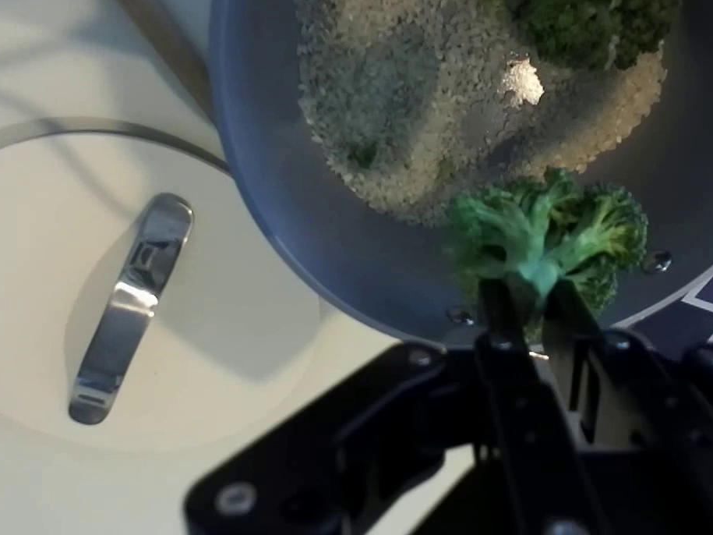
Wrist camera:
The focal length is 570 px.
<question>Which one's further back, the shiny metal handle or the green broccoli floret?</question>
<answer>The shiny metal handle</answer>
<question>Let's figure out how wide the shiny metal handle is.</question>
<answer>0.9 inches</answer>
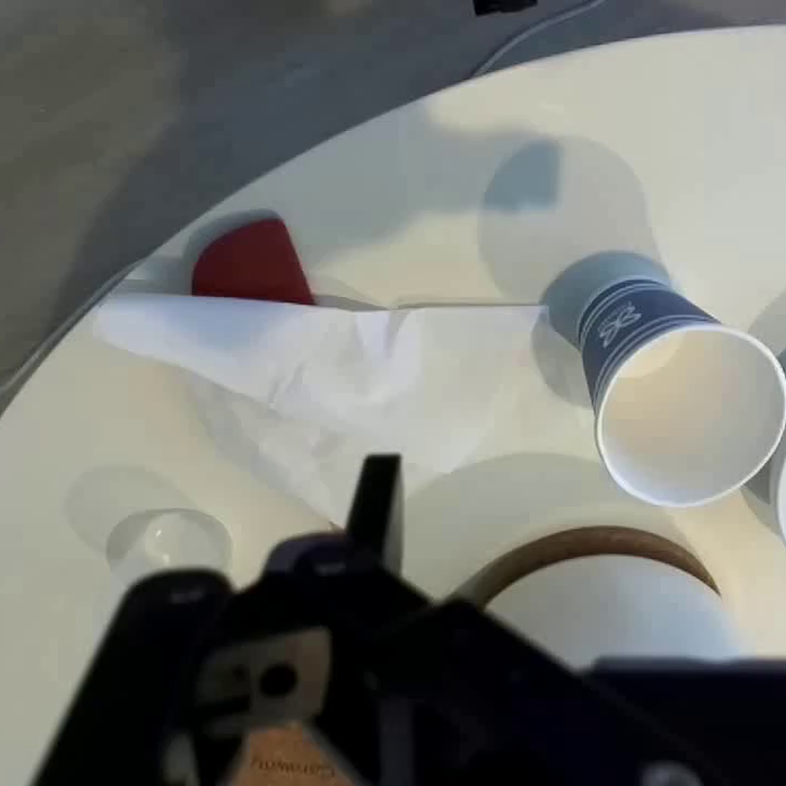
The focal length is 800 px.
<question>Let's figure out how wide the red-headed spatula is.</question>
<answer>2.0 inches</answer>
